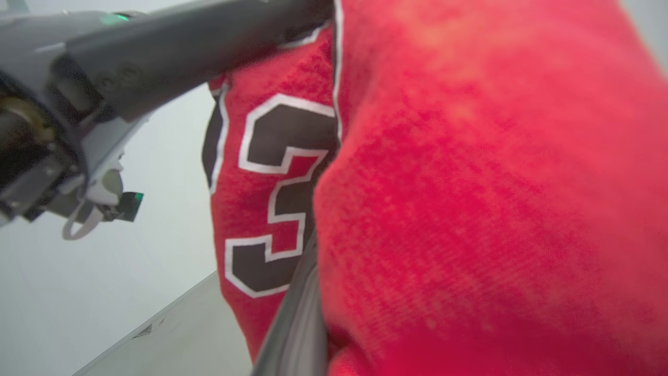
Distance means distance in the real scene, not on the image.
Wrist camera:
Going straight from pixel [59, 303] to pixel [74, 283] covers 45 millimeters.
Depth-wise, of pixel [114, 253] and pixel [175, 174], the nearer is pixel [114, 253].
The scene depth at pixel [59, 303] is 483 millimeters.
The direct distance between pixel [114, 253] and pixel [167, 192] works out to 172 millimeters.
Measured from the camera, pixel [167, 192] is 632 millimeters away.
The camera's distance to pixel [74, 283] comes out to 503 millimeters.
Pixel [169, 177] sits 637 millimeters from the camera.
